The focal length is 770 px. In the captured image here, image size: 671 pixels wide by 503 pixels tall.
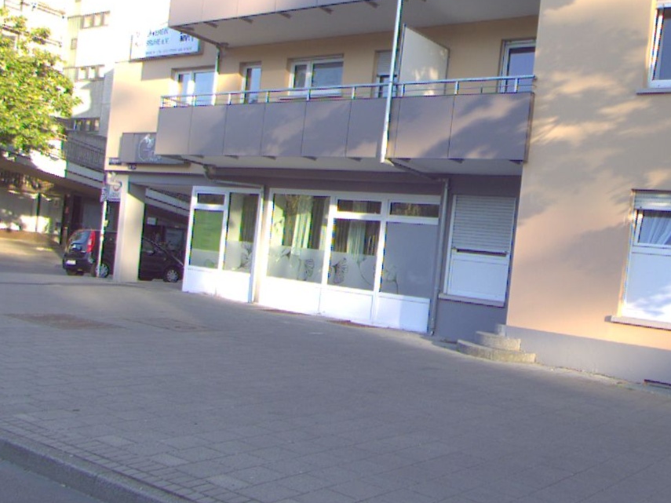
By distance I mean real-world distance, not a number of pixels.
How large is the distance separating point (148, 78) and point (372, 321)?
9.63m

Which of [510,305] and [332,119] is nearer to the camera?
[510,305]

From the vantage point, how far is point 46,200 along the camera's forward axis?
5263 centimetres

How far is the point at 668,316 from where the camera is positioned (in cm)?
1026

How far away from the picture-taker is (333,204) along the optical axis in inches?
666

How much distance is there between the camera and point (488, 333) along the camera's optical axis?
13746mm

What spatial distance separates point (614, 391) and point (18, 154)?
29.8 metres

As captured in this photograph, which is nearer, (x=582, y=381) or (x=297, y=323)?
(x=582, y=381)

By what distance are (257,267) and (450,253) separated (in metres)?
5.46

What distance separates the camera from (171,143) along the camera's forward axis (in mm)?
17898

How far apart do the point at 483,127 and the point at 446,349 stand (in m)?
3.49

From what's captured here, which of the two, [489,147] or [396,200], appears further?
[396,200]

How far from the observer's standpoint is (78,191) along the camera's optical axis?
45.3m

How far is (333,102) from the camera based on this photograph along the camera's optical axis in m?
14.6

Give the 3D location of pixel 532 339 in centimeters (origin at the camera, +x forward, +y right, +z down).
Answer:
(1154, 302, 129)

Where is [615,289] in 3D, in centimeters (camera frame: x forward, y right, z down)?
(1068, 404, 52)

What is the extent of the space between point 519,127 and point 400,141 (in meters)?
2.36

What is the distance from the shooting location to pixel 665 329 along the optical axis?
10048 millimetres

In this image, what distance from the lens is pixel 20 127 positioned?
32167 mm

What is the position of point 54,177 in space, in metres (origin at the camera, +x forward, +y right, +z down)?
(42.09, -13.78, -3.47)

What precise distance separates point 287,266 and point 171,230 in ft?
126

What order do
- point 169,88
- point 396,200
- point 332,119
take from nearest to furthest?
point 332,119, point 396,200, point 169,88

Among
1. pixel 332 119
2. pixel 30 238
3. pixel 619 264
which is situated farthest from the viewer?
pixel 30 238
